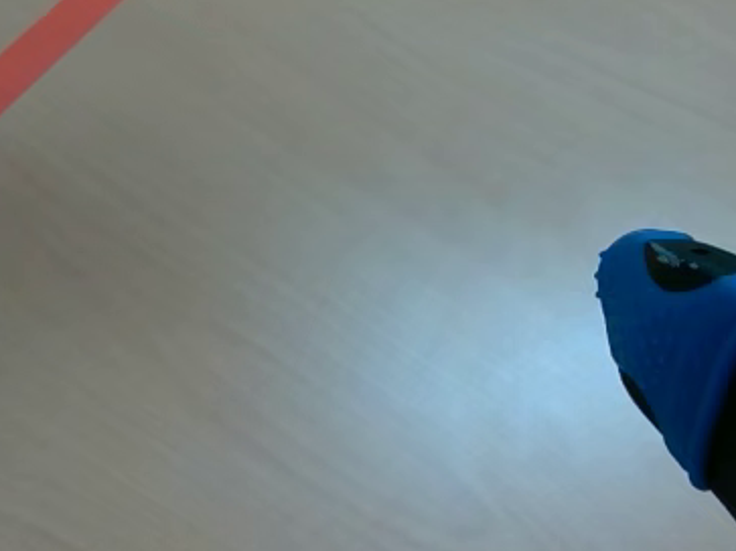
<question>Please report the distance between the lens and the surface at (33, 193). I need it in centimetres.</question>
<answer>About 30.2 centimetres.</answer>
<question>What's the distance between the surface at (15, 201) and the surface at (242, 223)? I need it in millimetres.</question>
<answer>Somewhere around 87 millimetres.</answer>
